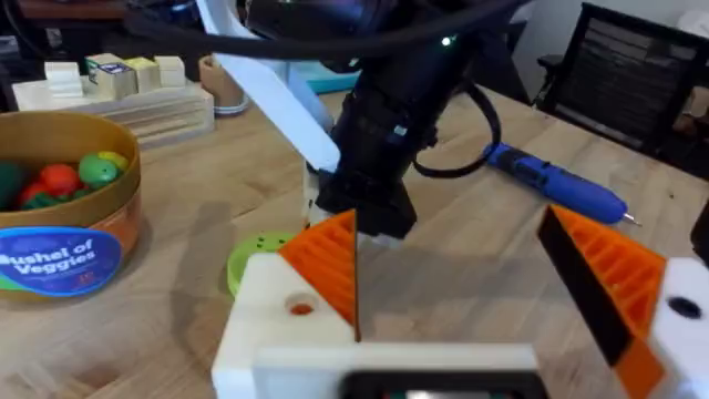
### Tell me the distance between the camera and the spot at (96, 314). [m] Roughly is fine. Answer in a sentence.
Its depth is about 0.31 m.

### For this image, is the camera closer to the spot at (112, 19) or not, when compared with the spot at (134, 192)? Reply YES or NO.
NO

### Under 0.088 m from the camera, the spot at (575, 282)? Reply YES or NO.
NO

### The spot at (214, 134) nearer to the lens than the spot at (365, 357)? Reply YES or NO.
NO

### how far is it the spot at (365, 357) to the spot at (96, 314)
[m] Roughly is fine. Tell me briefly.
Straight line: 0.30 m.

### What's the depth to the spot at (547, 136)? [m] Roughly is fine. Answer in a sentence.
Its depth is about 0.78 m.

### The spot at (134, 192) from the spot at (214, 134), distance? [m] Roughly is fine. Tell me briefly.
Around 0.25 m, point to point.

